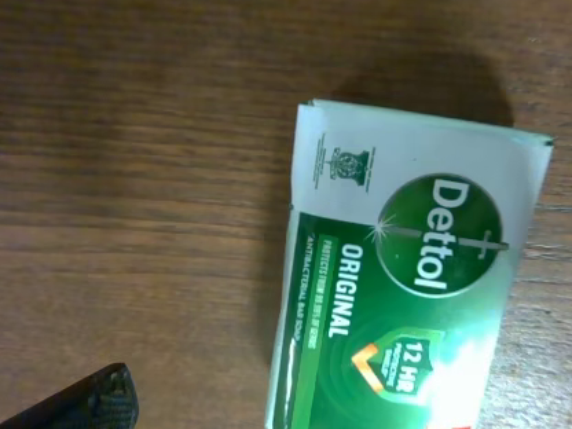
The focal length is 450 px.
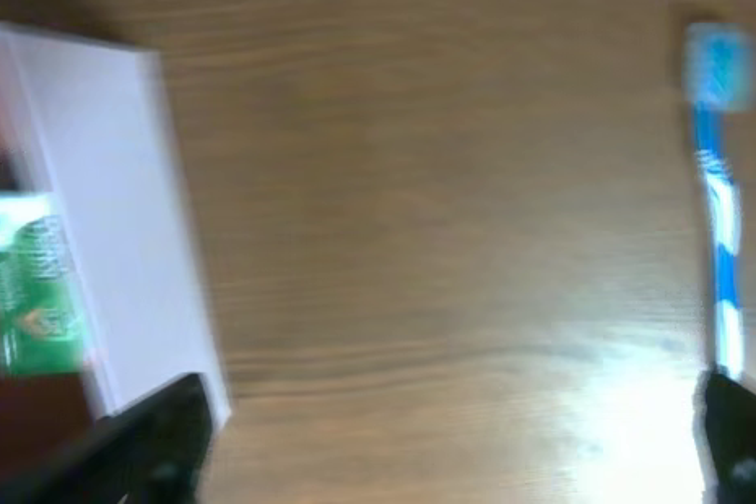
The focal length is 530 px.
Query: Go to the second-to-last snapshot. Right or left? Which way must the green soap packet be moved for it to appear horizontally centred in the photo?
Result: left
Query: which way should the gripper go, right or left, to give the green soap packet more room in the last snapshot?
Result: right
